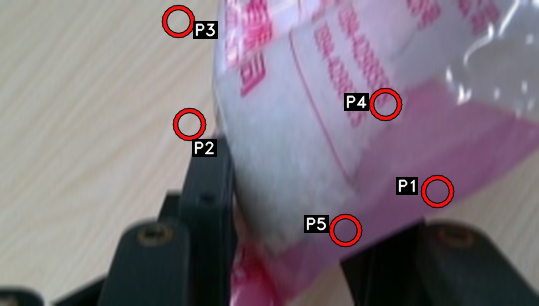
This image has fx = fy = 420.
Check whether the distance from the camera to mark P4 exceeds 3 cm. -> yep
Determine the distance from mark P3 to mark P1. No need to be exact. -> about 22 cm
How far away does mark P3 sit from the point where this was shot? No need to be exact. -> about 25 cm
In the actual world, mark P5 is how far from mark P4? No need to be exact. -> about 2 cm
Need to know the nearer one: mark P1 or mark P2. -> mark P1
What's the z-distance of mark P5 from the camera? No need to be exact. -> about 7 cm
